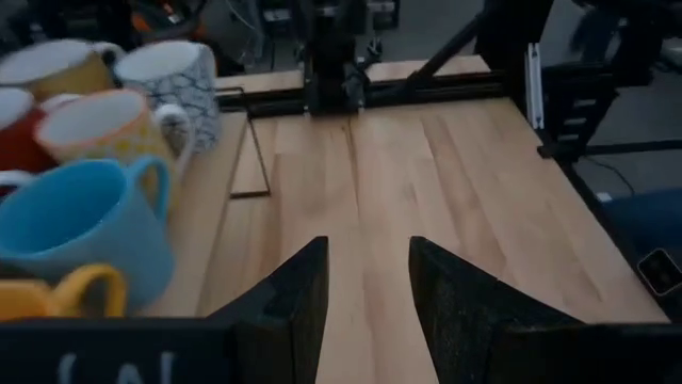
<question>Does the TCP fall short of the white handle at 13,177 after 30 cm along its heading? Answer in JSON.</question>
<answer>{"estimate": false}</answer>
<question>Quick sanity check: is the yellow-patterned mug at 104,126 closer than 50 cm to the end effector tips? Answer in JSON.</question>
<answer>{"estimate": true}</answer>
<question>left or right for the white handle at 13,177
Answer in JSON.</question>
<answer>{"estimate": "left"}</answer>
